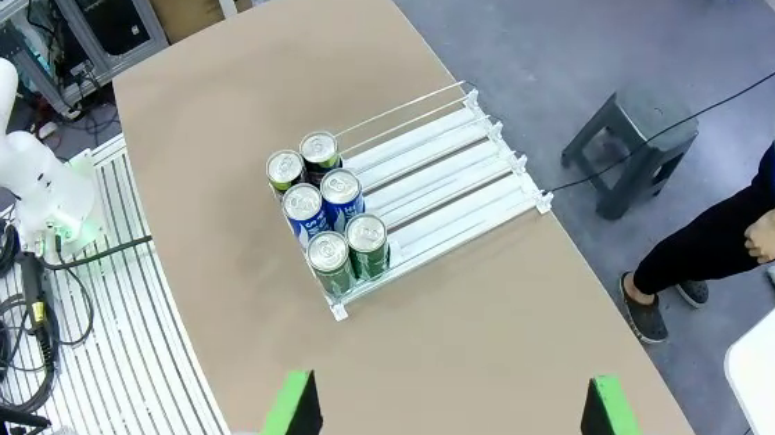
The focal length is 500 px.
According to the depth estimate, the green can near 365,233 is 0.61 m from the camera.
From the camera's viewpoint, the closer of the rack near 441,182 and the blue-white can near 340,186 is the blue-white can.
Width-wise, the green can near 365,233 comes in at 0.04 m.
